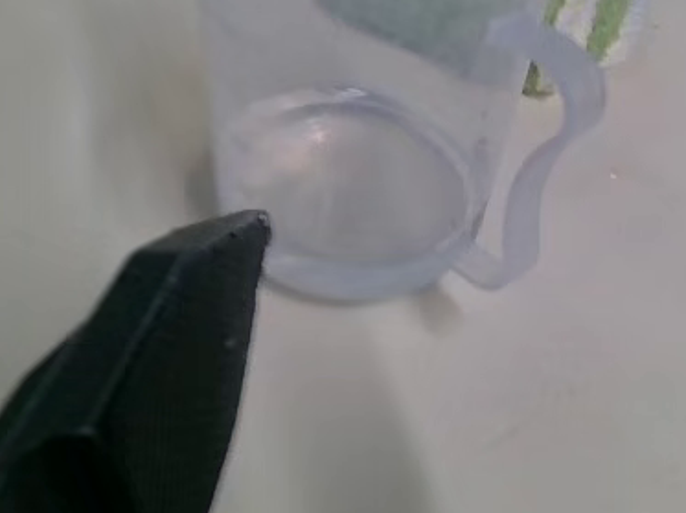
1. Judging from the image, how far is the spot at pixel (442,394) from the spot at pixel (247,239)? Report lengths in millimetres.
About 107 mm.
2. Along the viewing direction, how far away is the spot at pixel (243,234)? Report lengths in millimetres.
About 95 mm.
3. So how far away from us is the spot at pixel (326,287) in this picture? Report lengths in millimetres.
About 206 mm.
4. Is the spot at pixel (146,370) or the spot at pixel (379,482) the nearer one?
The spot at pixel (146,370).
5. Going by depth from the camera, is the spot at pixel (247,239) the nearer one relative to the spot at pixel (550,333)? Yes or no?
Yes.
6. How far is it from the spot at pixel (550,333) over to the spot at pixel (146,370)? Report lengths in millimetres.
About 158 mm.
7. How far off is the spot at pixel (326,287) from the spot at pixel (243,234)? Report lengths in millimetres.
About 112 mm.
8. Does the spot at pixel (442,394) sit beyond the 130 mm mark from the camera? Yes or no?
Yes.
